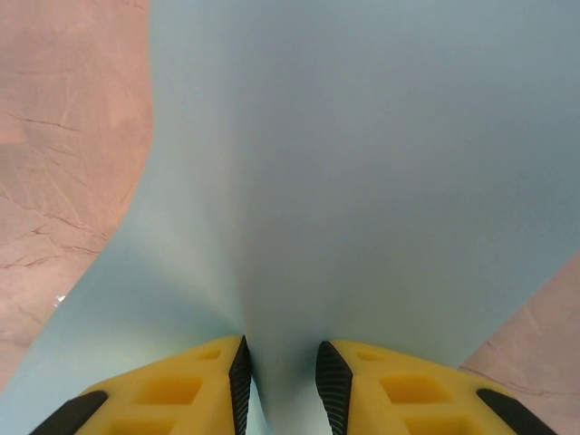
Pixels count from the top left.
**Depth reading at the spot at (325,210)?**
8.0 centimetres

**Compare the depth of the spot at (556,163) and the spot at (314,314); which is closer to the camera?**
the spot at (556,163)

**Kindly provide the distance between the spot at (137,375) and the spot at (352,206).**
5.5 centimetres

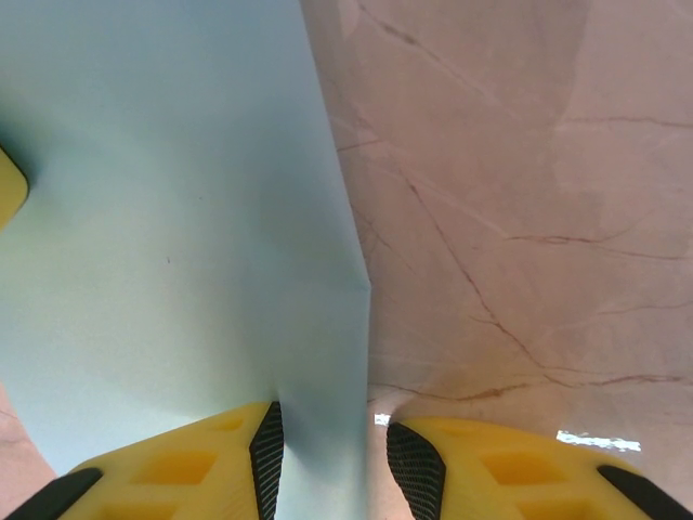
**Depth reading at the spot at (318,153)?**
6.3 centimetres

**Kindly provide the distance between the spot at (146,459) and the spot at (183,244).**
3.5 centimetres

